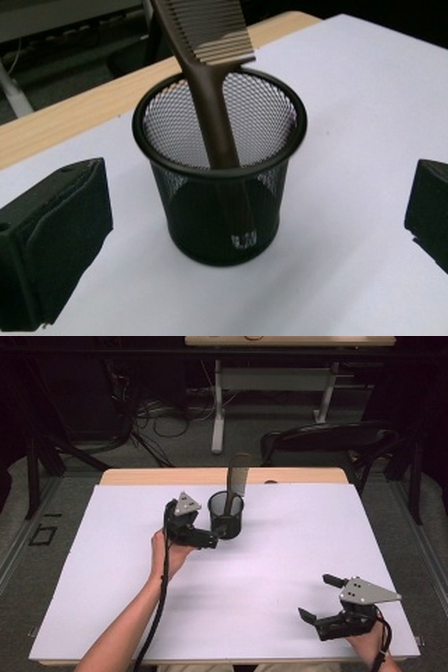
The range from the camera to the cup located at (220, 203) is 0.148 metres.
The distance between the lens and pixel (284, 252) is 0.209 metres.
In the depth comparison of pixel (97, 318) and pixel (385, 35), the closer one is pixel (97, 318).
The range from the camera to pixel (25, 84) is 1.499 metres.
The range from the camera to pixel (254, 42) is 0.457 metres.
Pixel (307, 322) is at a depth of 0.178 metres.
